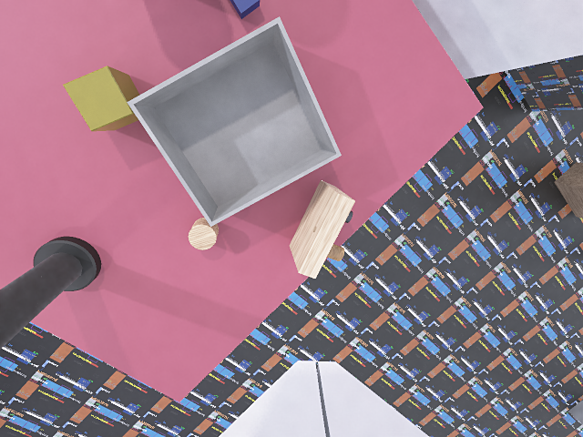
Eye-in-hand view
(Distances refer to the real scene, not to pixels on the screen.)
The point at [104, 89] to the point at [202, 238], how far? 233 mm
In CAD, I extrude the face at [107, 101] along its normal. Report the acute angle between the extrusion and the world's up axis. 0 deg
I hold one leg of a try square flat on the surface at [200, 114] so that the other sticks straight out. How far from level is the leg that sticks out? 90 deg
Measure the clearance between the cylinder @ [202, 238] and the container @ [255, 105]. 19 mm
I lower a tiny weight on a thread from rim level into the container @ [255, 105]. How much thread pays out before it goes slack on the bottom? 81 mm
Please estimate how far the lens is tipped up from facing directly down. 19 deg
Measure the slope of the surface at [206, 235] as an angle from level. 0 deg
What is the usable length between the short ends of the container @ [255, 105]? 196 mm
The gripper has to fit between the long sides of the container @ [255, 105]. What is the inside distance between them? 171 mm
